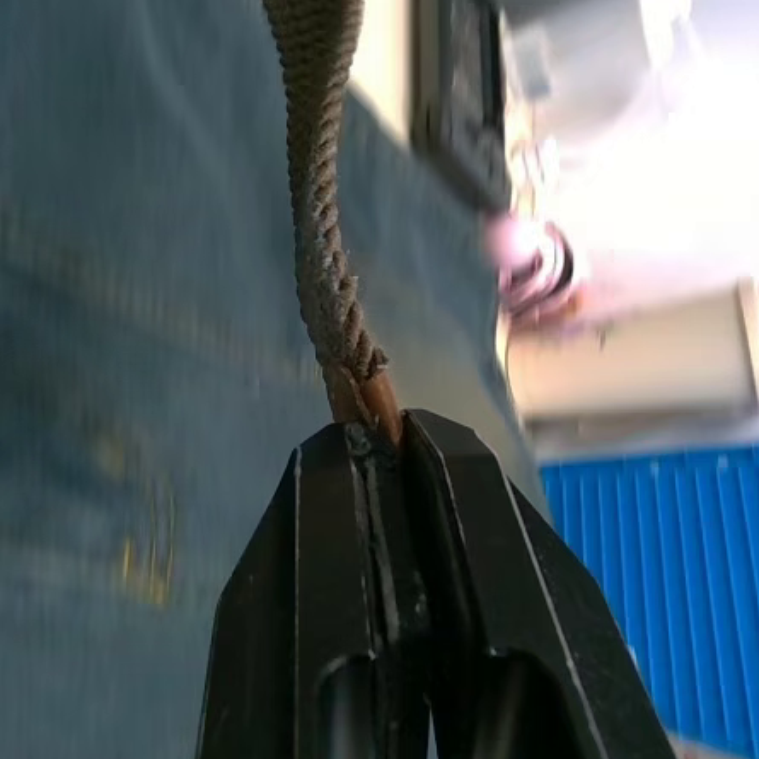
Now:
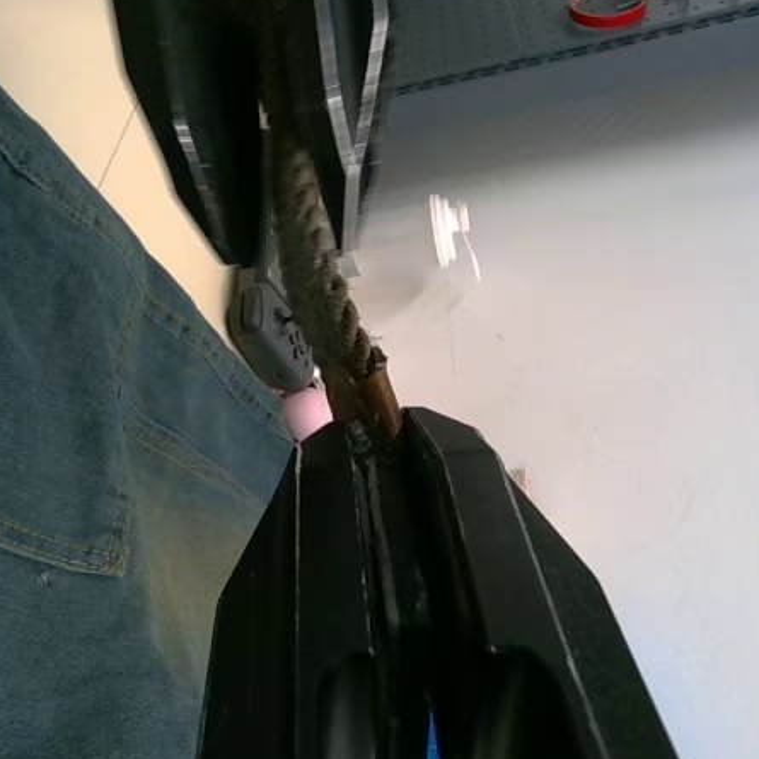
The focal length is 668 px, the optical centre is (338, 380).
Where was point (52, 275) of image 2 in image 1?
[226, 70]
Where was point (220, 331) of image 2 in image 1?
[407, 149]
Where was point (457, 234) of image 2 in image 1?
[676, 22]
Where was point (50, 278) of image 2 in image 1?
[225, 74]
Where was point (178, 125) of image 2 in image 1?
moved
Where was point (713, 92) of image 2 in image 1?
out of view
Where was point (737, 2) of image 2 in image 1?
out of view
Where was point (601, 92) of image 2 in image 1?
out of view
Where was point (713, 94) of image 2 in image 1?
out of view
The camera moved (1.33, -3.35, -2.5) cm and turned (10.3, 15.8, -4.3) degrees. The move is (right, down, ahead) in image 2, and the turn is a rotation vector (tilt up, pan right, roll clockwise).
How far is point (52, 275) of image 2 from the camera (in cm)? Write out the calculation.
Match in image 1: (226, 70)
Lens distortion: small
Corrected for the turn = (226, 70) rotated by (-10.3, -15.8, 4.3) degrees = (57, 173)
Shift in y = 173 − 275 = -102 px
Pixels from centre = 173 − 380 = -207 px
Depth = (focal length × move down − pixels from centre × move ahead) / shift = (668 × (-3.35) − (-207) × (-2.5)) / (-102) = (-2237.8 − 517.5) / (-102) = -2755.3 / (-102) = 27.0 cm
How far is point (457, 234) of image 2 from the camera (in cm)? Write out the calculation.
Match in image 1: (676, 22)
Lens distortion: too large to triangulate
Depth ≈ 74.7 cm
